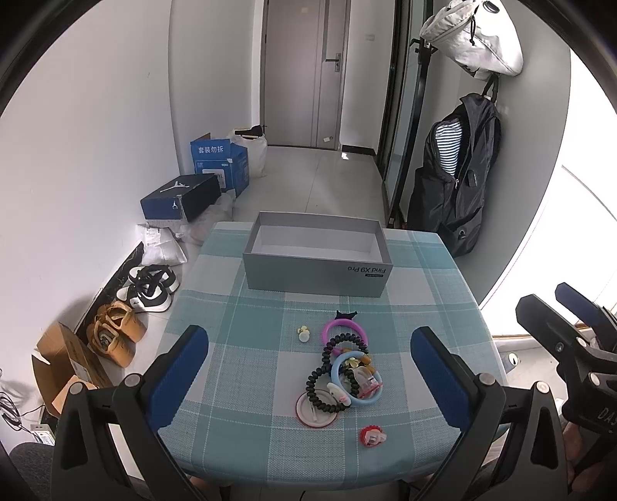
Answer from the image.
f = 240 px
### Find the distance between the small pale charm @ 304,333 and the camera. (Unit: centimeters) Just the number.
26.3

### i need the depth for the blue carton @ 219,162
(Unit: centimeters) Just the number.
123.2

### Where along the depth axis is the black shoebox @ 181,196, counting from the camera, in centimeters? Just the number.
84.9

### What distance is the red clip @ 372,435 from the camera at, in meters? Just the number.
0.172

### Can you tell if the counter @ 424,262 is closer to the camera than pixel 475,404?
No

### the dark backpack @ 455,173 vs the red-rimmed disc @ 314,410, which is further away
dark backpack

